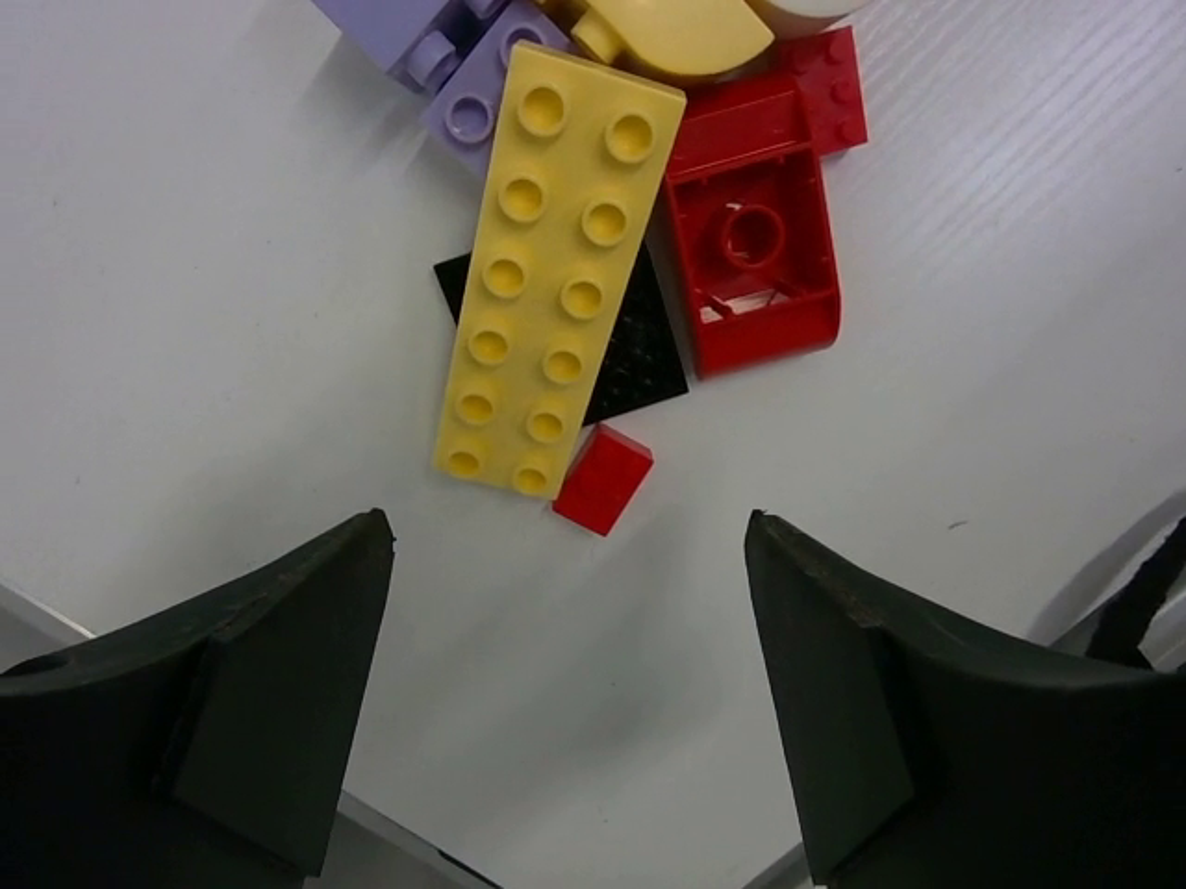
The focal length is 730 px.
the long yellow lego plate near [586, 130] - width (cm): 3.0
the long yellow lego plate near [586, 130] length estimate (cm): 9.1
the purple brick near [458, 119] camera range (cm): 14.0
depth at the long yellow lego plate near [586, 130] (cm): 13.0
